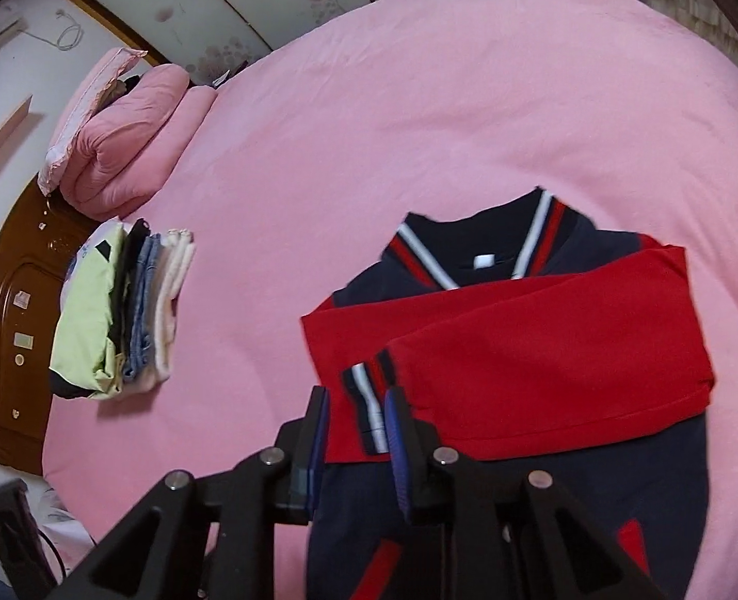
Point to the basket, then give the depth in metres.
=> No basket in view, so I can't say.
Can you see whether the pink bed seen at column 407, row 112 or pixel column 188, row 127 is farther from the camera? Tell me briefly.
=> Pixel column 188, row 127 is further.
